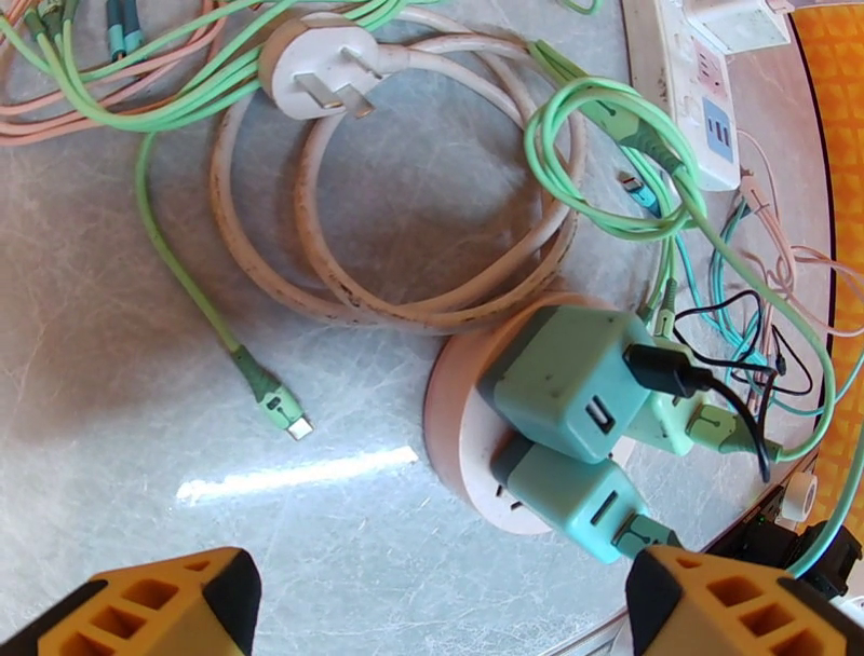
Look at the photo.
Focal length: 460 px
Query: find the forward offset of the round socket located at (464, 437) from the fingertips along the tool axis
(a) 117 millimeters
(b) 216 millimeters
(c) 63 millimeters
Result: c
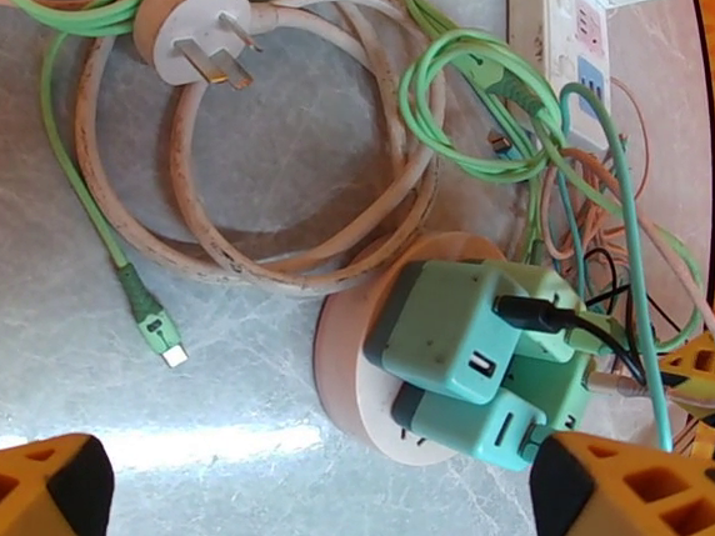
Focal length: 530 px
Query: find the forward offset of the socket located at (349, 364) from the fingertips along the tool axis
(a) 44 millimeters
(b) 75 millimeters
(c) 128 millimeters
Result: b
